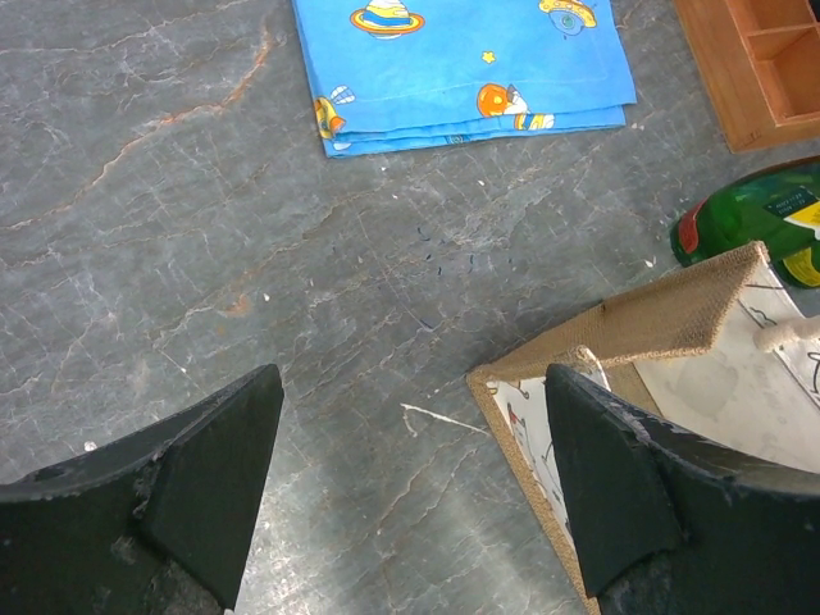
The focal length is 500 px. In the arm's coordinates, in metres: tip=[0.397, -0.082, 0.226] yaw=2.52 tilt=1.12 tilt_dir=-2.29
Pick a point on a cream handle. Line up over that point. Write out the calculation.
Cream handle: at (770, 338)
Going straight down, the gripper lands at: (357, 401)
Gap right in the image ≈ 0.210 m
Gap up in the image ≈ 0.025 m
Image right, in the arm's axes = (cos(yaw), sin(yaw)) = (cos(2.52), sin(2.52)) = (-0.813, 0.582)
Image up, in the arm's axes = (-sin(yaw), cos(yaw)) = (-0.582, -0.813)
Move = gap right × image right + gap up × image up = 0.210 × (-0.813, 0.582) + 0.025 × (-0.582, -0.813) = (-0.185, 0.102) m
New position = tip + move = (0.397, -0.082) + (-0.185, 0.102) = (0.212, 0.020) m
Distance to move = √((-0.185)² + 0.102²) = 0.211 m
Already lined up (within 0.02 m)? 0.211 ≥ 0.02, so no
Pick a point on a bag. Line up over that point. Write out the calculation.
Bag: at (698, 346)
Going straight down, the gripper lands at: (357, 401)
Gap right in the image ≈ 0.151 m
Gap up in the image ≈ 0.017 m
Image right, in the arm's axes = (cos(yaw), sin(yaw)) = (cos(2.52), sin(2.52)) = (-0.813, 0.582)
Image up, in the arm's axes = (-sin(yaw), cos(yaw)) = (-0.582, -0.813)
Move = gap right × image right + gap up × image up = 0.151 × (-0.813, 0.582) + 0.017 × (-0.582, -0.813) = (-0.133, 0.074) m
New position = tip + move = (0.397, -0.082) + (-0.133, 0.074) = (0.264, -0.008) m
Distance to move = √((-0.133)² + 0.074²) = 0.152 m
Already lined up (within 0.02 m)? 0.152 ≥ 0.02, so no
